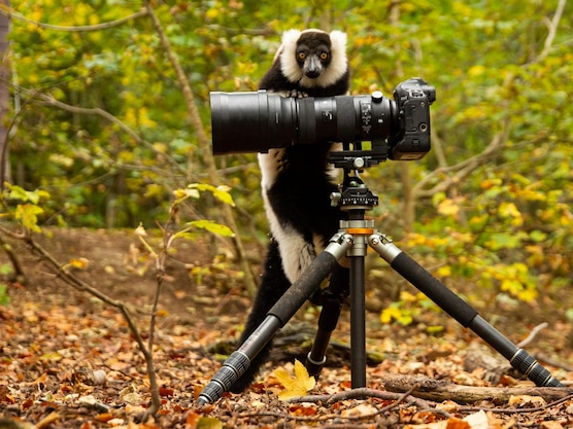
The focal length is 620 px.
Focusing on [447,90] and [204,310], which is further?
[447,90]

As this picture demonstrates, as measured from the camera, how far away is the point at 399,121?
269cm

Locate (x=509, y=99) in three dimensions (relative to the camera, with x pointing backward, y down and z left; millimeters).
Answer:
(-5832, -1094, -2114)

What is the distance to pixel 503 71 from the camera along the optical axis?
593 cm

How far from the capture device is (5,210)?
4099 millimetres

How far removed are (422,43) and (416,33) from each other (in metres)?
1.20

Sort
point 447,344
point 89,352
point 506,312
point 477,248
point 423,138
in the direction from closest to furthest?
point 423,138 → point 89,352 → point 447,344 → point 477,248 → point 506,312

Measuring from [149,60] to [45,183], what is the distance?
9.81 ft

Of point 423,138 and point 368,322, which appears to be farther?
point 368,322

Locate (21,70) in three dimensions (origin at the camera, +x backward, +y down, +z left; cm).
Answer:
(-589, -137, 251)

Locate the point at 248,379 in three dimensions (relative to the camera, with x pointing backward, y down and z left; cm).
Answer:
(-323, 86, 20)

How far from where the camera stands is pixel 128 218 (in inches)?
428

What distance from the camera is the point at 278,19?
6213 millimetres

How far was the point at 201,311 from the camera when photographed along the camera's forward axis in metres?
6.09

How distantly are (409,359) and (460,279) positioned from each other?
4011mm

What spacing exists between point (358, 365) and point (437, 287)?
1.57 feet

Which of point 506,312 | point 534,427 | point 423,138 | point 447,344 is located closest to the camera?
point 534,427

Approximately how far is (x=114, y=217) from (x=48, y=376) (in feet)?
24.8

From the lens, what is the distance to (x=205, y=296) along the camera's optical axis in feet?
21.0

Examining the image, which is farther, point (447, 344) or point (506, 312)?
point (506, 312)

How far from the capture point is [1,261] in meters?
5.86

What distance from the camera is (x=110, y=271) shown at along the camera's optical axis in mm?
6255

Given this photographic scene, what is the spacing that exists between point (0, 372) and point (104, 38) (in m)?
4.95
